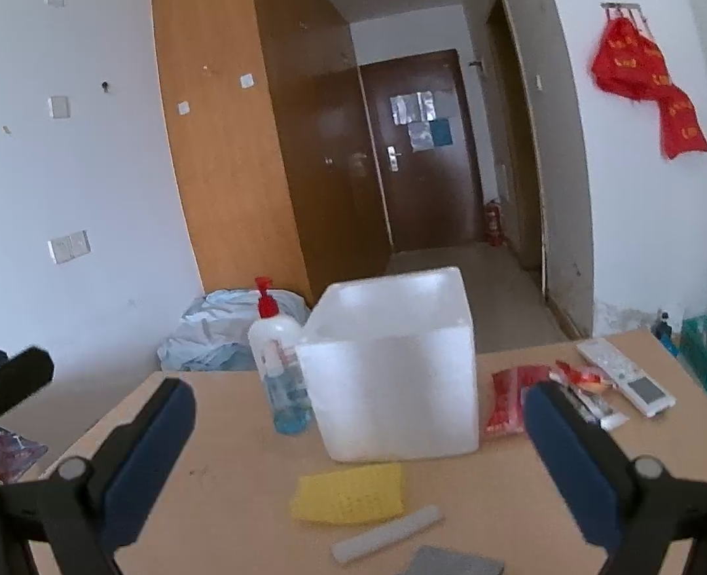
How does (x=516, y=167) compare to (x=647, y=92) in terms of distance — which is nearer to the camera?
(x=647, y=92)

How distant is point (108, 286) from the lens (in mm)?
1336

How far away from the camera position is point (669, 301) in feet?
4.55

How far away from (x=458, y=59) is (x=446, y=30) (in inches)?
13.20

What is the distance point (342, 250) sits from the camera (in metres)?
2.43

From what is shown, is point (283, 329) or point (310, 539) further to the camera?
point (283, 329)

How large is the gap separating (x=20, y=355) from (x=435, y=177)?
13.226ft

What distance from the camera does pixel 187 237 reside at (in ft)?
6.09

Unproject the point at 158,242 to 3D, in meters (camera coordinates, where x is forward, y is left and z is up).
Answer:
(1.646, 0.879, 0.193)

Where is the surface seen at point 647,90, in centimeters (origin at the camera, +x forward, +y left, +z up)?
(107.1, -110.7, 72.4)

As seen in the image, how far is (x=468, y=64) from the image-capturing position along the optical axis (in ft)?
11.15

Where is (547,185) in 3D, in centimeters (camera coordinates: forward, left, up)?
(194.8, -105.4, 54.3)

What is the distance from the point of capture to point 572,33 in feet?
3.73

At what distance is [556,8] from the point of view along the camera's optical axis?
1.13 metres

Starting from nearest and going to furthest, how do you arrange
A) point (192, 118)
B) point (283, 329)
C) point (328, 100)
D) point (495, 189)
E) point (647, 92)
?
point (283, 329) → point (647, 92) → point (192, 118) → point (328, 100) → point (495, 189)

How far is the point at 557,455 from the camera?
8.2cm

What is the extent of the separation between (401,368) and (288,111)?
169.5cm

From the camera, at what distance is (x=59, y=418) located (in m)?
1.03

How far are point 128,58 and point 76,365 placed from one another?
1.34 meters

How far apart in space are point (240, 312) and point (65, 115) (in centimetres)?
109.9

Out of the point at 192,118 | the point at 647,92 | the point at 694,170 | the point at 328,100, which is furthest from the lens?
the point at 328,100

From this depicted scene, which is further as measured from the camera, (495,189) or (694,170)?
(495,189)

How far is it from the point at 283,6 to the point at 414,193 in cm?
250.0
